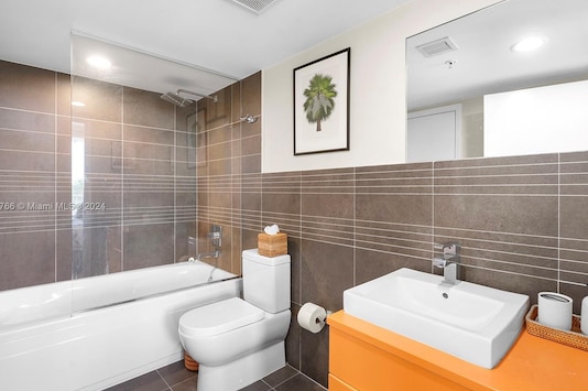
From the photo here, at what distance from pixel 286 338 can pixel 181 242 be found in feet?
4.54

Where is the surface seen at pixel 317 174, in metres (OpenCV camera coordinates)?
(0.17, -0.14, 2.09)

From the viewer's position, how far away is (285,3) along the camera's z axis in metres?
1.73

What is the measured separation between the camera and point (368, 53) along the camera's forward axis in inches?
71.7

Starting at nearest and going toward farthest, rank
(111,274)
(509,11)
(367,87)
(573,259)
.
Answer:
(573,259), (509,11), (367,87), (111,274)

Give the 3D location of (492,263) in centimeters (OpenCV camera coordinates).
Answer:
(88, 30, 129)

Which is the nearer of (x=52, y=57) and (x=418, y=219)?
(x=418, y=219)

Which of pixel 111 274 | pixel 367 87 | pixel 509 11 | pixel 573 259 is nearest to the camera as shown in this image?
pixel 573 259

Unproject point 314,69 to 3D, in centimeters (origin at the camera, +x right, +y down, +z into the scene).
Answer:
(15, -86, 214)

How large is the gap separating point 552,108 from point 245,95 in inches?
88.3

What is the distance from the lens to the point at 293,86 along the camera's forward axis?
231 centimetres

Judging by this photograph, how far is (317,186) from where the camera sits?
2.09m

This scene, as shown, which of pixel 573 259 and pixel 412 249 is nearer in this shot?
pixel 573 259

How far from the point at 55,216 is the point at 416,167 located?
2922 mm

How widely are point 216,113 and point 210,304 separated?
170 cm

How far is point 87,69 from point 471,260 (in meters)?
2.68

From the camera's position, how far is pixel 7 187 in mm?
2617

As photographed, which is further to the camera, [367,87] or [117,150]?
[117,150]

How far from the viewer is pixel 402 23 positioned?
5.43 ft

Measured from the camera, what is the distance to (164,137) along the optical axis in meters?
2.91

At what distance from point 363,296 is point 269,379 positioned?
136 cm

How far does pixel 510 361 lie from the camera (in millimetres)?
851

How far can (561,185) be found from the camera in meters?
1.12
